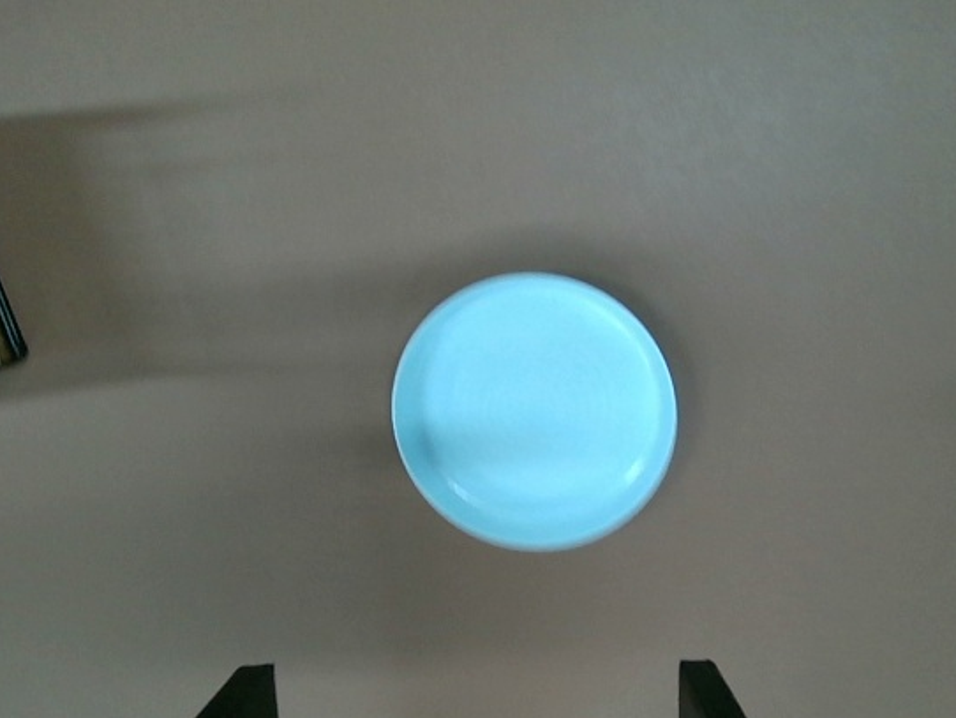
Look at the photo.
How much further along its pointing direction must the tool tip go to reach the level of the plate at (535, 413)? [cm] The plate at (535, 413) is 30.1 cm ahead.
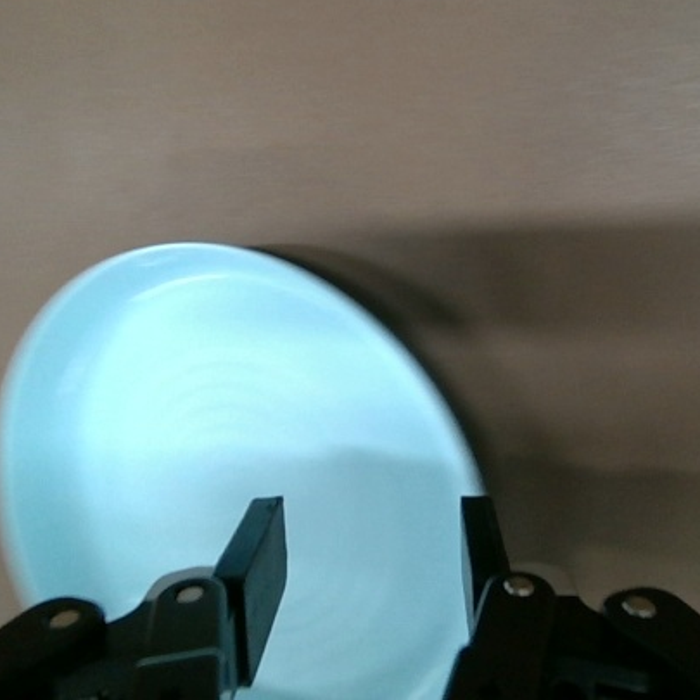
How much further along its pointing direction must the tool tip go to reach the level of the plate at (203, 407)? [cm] The plate at (203, 407) is 4.6 cm ahead.
